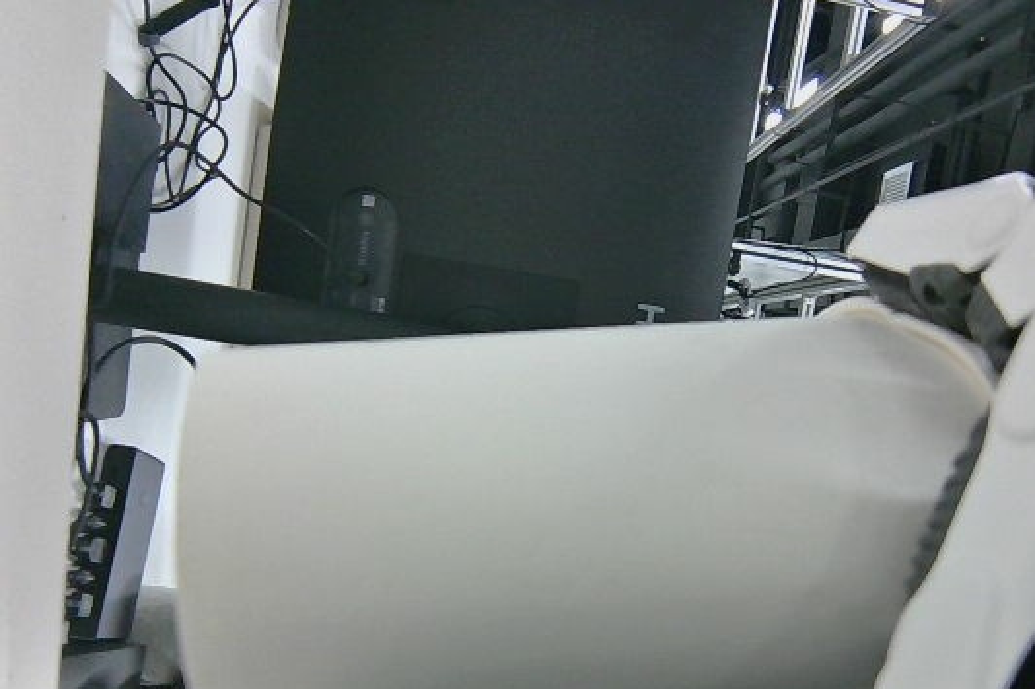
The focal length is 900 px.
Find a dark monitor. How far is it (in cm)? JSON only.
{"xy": [551, 141], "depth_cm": 59.9}
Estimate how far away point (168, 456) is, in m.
0.739
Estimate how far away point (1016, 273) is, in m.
0.092
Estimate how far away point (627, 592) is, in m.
0.112
